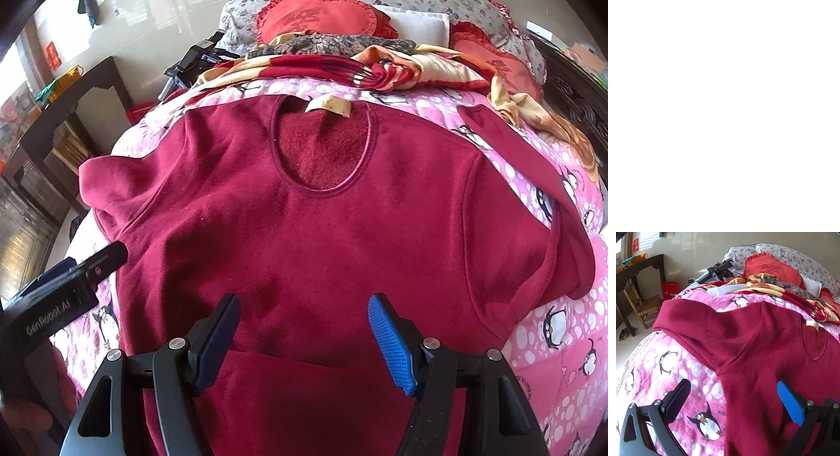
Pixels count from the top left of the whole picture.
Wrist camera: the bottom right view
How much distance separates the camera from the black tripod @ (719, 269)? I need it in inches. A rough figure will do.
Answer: It's roughly 16 inches from the lens.
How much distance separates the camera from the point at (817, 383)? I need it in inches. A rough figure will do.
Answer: It's roughly 6 inches from the lens.
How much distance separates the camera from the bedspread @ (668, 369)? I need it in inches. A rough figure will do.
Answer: It's roughly 6 inches from the lens.
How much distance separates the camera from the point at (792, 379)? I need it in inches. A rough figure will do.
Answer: It's roughly 6 inches from the lens.
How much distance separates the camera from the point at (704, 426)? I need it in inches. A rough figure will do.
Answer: It's roughly 5 inches from the lens.
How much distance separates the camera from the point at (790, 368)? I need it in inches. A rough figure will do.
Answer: It's roughly 7 inches from the lens.
